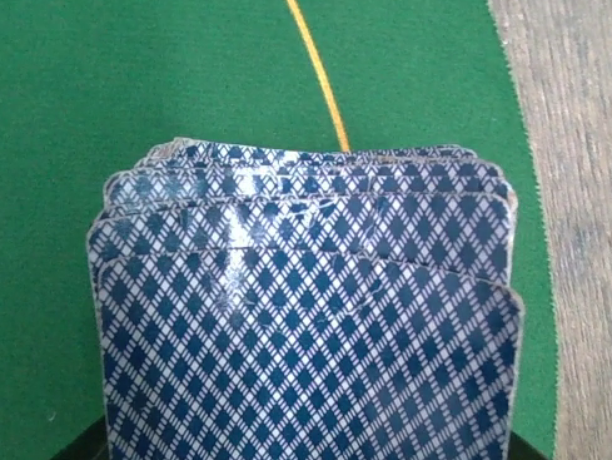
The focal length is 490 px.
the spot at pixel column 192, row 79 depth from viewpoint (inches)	3.9
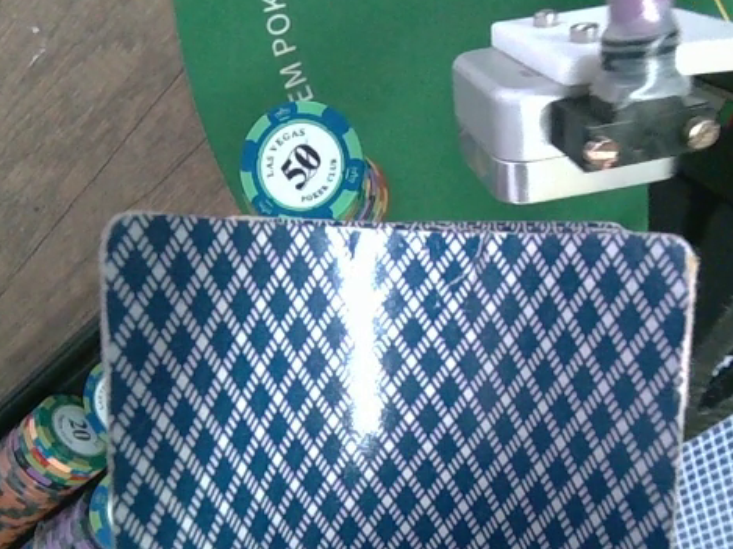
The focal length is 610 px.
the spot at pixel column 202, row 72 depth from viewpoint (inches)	11.5
